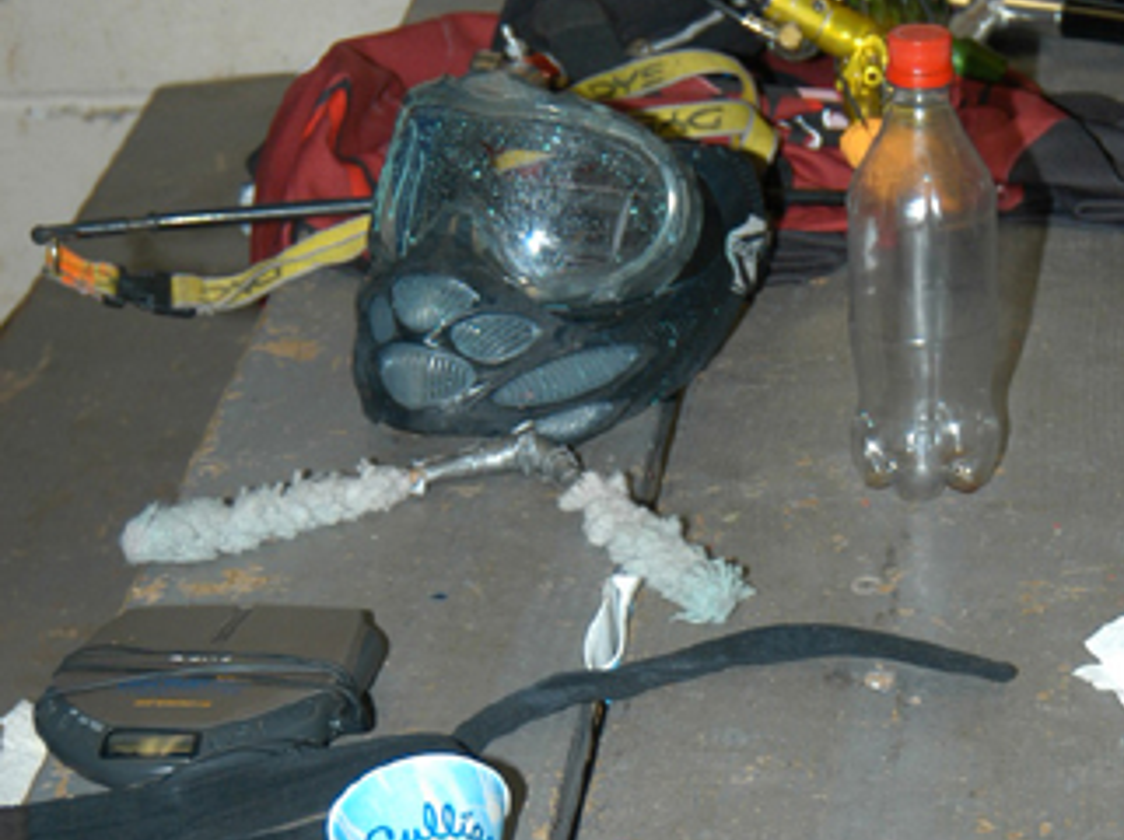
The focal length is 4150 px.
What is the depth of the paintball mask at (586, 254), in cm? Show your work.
Opposite edges: (368, 254), (767, 254)
Actual span ≈ 20.6 cm
Span in the image = 767 − 368 = 399 px
Distance = focal length × actual span / span in the image = 4150 × 20.6 / 399 = 214.3 cm
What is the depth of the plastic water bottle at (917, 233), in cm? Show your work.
Opposite edges: (917, 25), (932, 495)
Actual span ≈ 22.6 cm
Span in the image = √((932 − 917)² + (495 − 25)²) = 470 px
Distance = focal length × actual span / span in the image = 4150 × 22.6 / 470 = 199.6 cm
